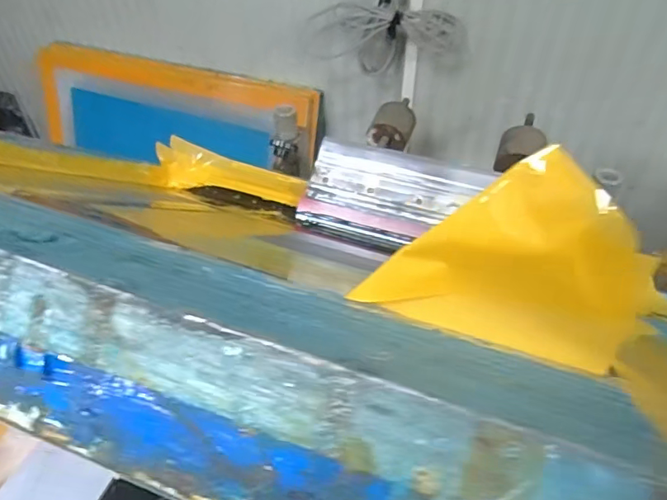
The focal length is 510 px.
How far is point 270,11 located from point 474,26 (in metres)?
0.452

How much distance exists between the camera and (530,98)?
1.016m

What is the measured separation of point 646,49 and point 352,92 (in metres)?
0.580

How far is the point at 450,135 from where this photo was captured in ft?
3.721

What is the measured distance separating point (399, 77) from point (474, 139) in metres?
0.213

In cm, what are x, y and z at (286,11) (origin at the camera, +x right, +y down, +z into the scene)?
(-10.4, -52.3, 111.4)

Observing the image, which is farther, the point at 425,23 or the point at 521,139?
the point at 425,23

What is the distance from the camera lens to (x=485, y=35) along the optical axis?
3.168 feet

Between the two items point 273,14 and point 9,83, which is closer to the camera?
point 273,14

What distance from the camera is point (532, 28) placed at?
921 mm

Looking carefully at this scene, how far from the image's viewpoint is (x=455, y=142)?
1141 millimetres

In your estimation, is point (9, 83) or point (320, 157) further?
point (9, 83)

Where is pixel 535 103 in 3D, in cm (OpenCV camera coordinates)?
(40.4, -29.3, 101.6)

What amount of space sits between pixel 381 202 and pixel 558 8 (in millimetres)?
513

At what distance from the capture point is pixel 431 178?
694 mm

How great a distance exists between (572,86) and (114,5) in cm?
111.6

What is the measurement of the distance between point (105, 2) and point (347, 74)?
0.688 metres

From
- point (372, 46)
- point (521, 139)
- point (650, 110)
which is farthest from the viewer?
point (372, 46)

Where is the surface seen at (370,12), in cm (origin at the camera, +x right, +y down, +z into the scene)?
(7.0, -45.4, 97.2)

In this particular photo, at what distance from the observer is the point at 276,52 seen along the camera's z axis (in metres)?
1.181

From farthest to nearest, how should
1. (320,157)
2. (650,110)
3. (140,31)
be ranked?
(140,31) > (650,110) > (320,157)

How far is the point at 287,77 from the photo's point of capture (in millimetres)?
1209

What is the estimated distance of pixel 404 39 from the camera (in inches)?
40.58
